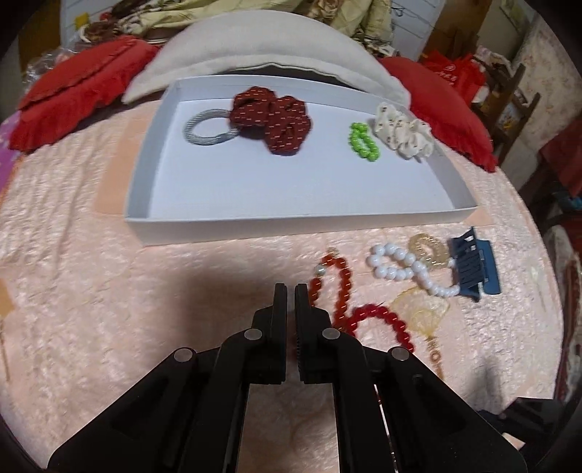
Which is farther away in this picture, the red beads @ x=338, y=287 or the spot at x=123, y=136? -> spot at x=123, y=136
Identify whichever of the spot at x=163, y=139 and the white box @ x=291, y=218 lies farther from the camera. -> spot at x=163, y=139
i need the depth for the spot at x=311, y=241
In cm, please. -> 15.9
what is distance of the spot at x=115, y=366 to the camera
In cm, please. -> 8.8
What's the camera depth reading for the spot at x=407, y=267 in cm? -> 16.0
